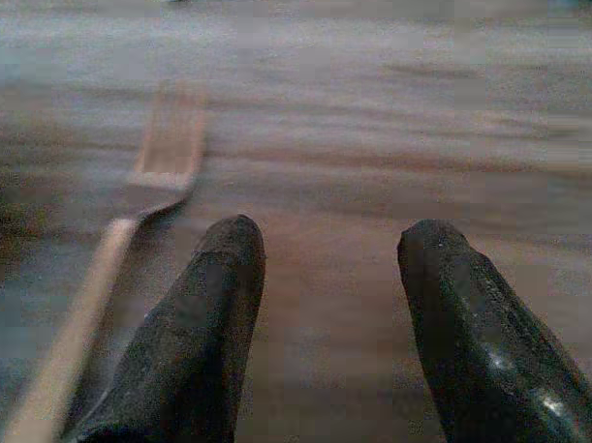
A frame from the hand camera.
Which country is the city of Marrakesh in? Marrakesh is in Morocco.
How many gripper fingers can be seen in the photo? There are two gripper fingers in view.
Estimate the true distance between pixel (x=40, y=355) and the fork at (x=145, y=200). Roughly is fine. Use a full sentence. The fork at (x=145, y=200) lies at a distance from pixel (x=40, y=355) of about 2 inches.
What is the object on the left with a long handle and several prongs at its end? It is a fork.
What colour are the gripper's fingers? Black
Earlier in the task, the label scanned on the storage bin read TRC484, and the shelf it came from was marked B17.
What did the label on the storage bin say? TRC484
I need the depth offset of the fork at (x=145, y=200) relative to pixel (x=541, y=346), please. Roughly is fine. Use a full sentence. Seen from the camera, the fork at (x=145, y=200) lies further off than pixel (x=541, y=346) by about 3 inches.
